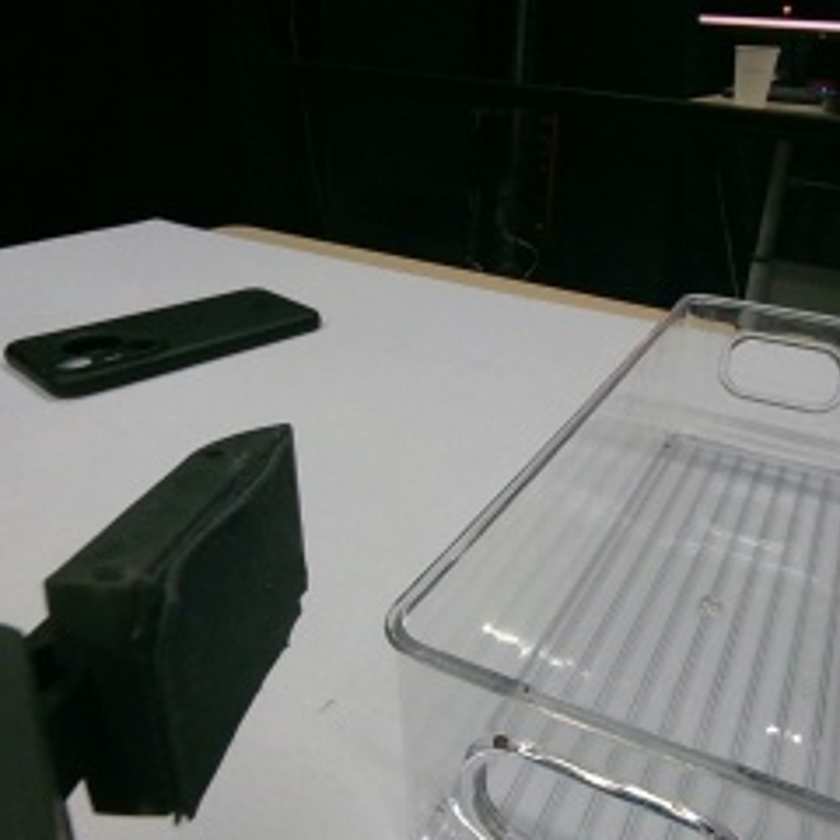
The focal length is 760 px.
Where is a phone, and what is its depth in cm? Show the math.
Position in the image: (162, 337)
Edge pixels: (22, 374), (312, 309)
Span in the image = √((312 - 22)² + (374 - 309)²) = 297 px
Real span ≈ 16.3 cm
Distance = focal length · real span / span in the image = 760 · 16.3 / 297 = 41.7 cm
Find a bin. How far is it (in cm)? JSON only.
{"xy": [701, 579], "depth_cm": 28.1}
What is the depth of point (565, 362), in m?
0.460
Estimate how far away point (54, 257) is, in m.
0.590
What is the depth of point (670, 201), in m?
1.879
